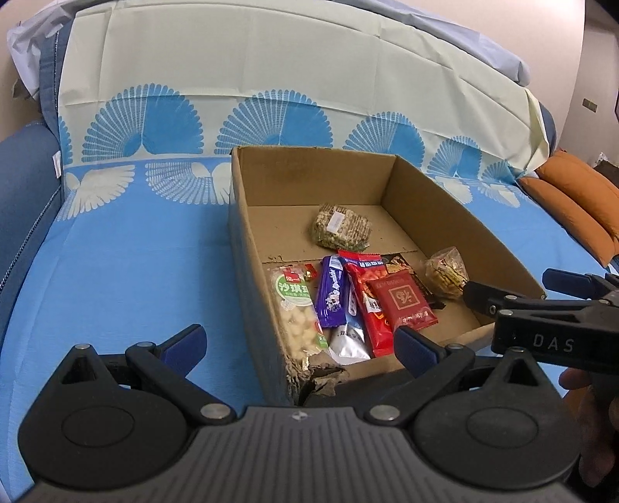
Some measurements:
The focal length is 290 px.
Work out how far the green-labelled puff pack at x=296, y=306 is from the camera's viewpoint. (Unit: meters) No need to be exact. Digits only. 0.27
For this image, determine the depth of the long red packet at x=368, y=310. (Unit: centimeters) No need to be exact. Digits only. 30
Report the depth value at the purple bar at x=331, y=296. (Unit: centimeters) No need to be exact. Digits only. 30
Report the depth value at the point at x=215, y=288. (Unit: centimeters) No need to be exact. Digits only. 35
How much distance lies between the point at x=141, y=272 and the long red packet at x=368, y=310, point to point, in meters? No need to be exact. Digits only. 0.29
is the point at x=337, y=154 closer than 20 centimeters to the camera no
